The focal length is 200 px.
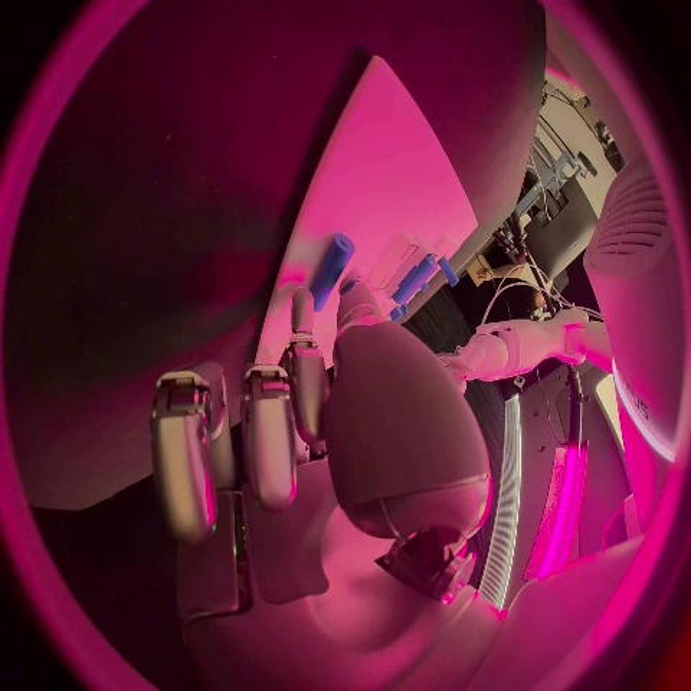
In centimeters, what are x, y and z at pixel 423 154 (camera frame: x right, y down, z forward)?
(5.2, -9.5, 9.2)

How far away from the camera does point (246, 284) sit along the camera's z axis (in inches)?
4.03

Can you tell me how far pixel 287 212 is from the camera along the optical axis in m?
0.08

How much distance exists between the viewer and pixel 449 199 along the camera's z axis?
156 millimetres

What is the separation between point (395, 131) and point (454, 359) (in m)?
0.43

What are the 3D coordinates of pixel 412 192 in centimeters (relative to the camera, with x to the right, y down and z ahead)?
(5.2, -8.8, 11.7)

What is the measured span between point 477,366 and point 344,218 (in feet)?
1.38

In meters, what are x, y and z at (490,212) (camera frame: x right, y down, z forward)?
(0.311, -0.221, 0.295)

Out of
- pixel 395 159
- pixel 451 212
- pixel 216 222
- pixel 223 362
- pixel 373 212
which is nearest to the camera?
pixel 216 222

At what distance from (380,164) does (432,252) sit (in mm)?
127

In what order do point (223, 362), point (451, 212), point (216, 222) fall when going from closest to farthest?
point (216, 222) → point (223, 362) → point (451, 212)

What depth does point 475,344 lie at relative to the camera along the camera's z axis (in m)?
0.39

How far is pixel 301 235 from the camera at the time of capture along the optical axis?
0.10 meters

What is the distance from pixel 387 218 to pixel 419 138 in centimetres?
5.2

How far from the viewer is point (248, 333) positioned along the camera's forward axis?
5.45 inches

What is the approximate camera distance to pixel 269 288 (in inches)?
4.72

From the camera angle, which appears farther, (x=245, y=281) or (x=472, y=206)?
(x=472, y=206)

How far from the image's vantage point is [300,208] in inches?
3.37

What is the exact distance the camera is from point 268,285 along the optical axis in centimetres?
11.6

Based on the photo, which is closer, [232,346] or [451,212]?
[232,346]

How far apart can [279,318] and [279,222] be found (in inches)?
2.74

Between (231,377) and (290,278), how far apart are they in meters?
0.11

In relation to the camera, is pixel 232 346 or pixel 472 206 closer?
pixel 232 346
